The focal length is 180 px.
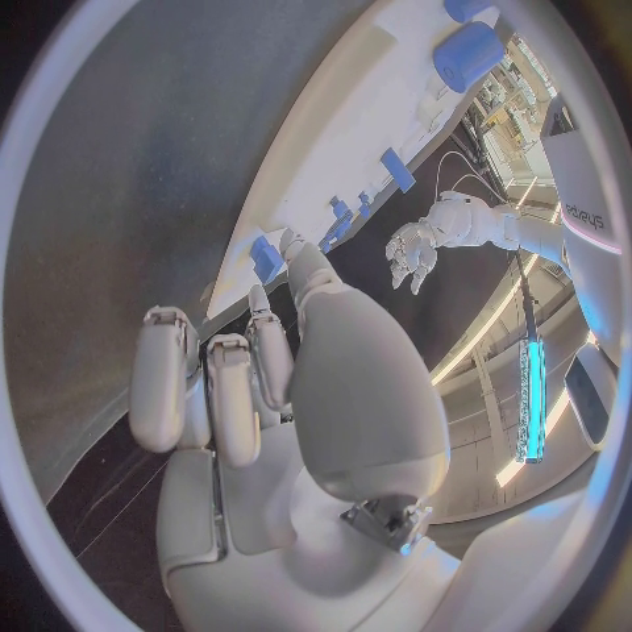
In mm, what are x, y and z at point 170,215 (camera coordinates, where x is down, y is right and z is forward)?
(-35, -60, 58)

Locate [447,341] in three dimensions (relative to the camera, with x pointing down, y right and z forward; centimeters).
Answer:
(15.6, 103.5, 110.1)

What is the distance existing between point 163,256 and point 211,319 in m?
0.112

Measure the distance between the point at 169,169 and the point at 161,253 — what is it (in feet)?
0.122

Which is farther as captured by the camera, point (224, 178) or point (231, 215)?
point (231, 215)

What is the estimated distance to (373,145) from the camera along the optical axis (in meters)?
0.106

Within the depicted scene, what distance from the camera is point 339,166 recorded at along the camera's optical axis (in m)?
0.102

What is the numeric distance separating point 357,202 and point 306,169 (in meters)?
0.258

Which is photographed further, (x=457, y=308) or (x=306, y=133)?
(x=457, y=308)

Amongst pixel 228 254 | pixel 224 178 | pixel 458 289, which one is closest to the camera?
pixel 224 178

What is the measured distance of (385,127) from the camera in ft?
0.311

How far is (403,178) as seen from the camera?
13.6cm

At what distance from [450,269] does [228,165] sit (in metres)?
1.351

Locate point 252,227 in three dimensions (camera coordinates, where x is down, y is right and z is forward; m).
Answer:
(-0.048, -0.039, 0.110)

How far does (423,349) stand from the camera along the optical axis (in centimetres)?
113.5

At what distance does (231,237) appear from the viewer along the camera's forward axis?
0.361ft

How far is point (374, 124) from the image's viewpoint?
8.3 cm

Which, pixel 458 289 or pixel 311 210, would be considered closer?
pixel 311 210

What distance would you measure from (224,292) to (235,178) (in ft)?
0.326

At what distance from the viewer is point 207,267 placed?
111 mm

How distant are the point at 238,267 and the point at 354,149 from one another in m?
0.115

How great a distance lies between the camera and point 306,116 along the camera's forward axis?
0.202ft

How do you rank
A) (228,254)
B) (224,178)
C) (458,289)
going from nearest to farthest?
(224,178)
(228,254)
(458,289)
